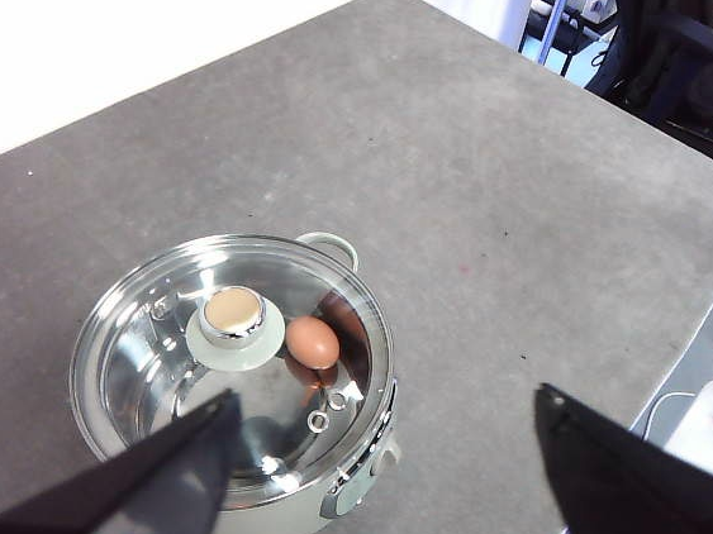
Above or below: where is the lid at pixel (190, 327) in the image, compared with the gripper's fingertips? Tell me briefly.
The lid at pixel (190, 327) appears above the gripper's fingertips in the image.
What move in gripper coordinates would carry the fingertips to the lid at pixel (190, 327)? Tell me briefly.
It's 14.6 cm left, 10.5 cm down and 27.7 cm forward.
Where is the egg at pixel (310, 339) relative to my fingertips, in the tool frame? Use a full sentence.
Move the gripper 7.0 cm left, 15.6 cm down and 36.1 cm forward.
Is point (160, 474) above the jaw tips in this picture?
No.
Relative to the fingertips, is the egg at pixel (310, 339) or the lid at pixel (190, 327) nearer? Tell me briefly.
The nearer one: the lid.
